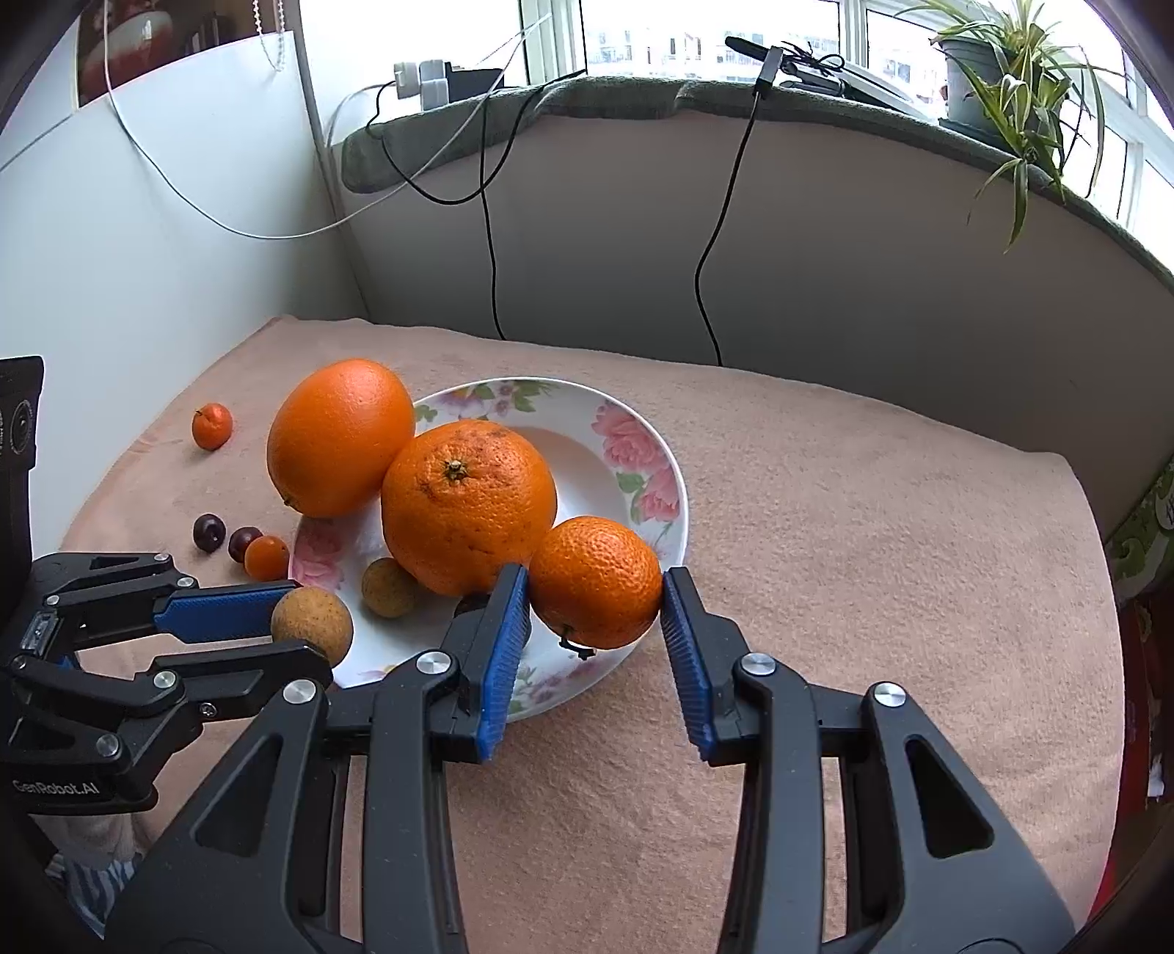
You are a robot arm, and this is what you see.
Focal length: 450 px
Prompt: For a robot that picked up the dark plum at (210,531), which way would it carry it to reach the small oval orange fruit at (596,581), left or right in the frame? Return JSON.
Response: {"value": "right"}

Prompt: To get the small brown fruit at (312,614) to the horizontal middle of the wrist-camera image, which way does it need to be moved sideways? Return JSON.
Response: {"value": "right"}

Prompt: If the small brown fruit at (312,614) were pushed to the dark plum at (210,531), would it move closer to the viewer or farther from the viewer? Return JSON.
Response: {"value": "farther"}

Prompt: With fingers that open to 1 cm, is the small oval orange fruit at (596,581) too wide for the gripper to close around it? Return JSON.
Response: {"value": true}

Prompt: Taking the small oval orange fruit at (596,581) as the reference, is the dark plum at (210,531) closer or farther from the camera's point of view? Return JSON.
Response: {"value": "farther"}

